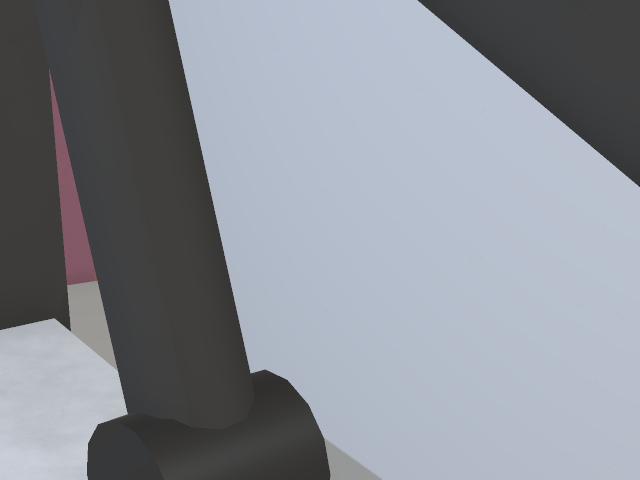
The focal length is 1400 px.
Question: Is point [451, 462] less than 1000 mm from the camera?
Answer: yes

Question: Who is nearer to the camera, point [102, 438] or point [431, 332]? Use a full sentence.
Answer: Of point [102, 438] and point [431, 332], the camera is closer to point [102, 438].

Question: Looking at this photo, what's the depth of point [256, 363], in mm? Tell me briefly.
Answer: The picture puts point [256, 363] at a depth of 1012 mm.

Question: Is distance camera to point [178, 361] smaller than 360 mm?
Answer: no

